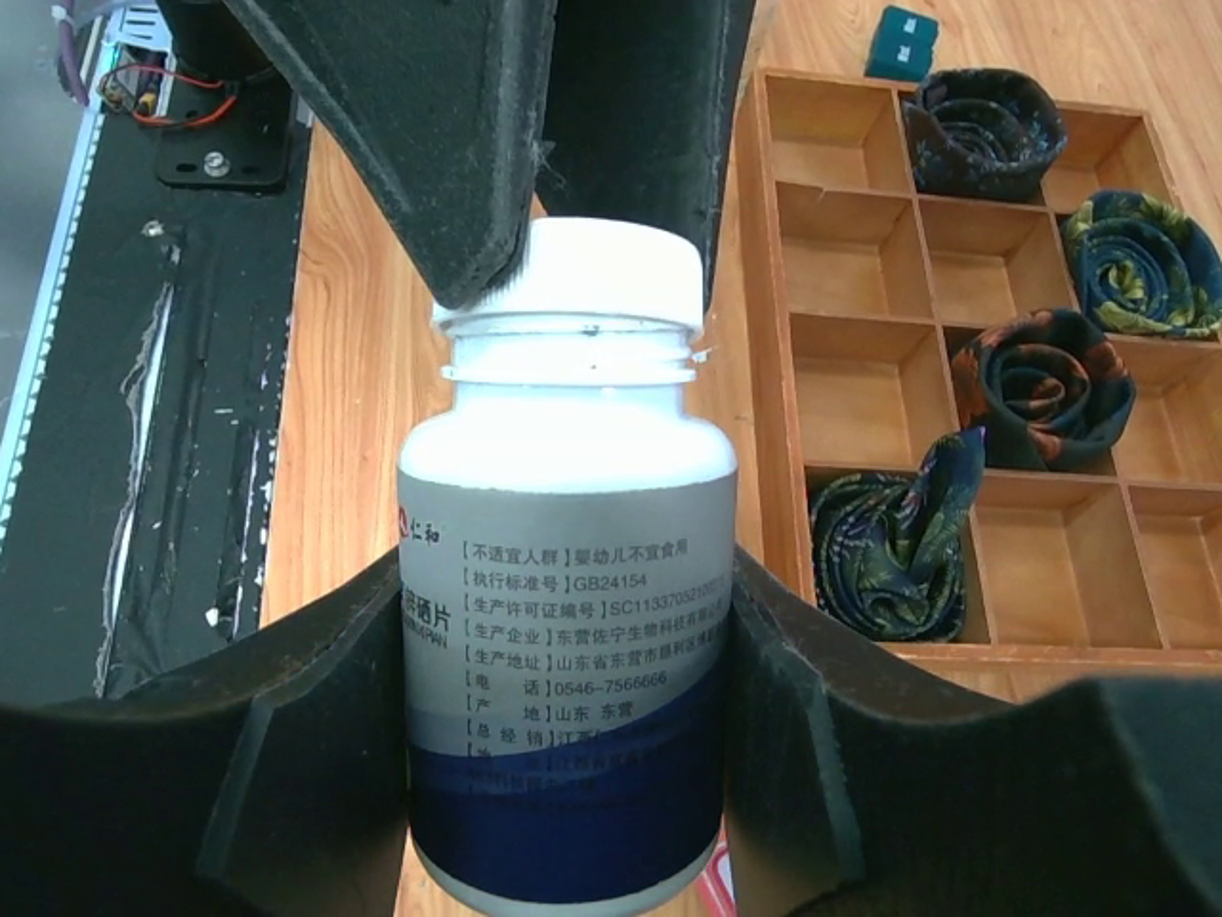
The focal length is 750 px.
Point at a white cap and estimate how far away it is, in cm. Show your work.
Pixel: (587, 266)
Endpoints: (568, 311), (570, 217)
Apparent span = √((570 − 568)² + (311 − 217)²) = 94 px
Actual span ≈ 1.1 cm
Distance from the camera = focal length × actual span ÷ apparent span = 750 × 1.1 ÷ 94 = 8.8 cm
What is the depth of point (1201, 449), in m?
0.413
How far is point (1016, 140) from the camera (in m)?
0.442
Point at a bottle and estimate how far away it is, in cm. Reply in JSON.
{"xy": [566, 501], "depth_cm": 8.7}
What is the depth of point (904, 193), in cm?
41.9
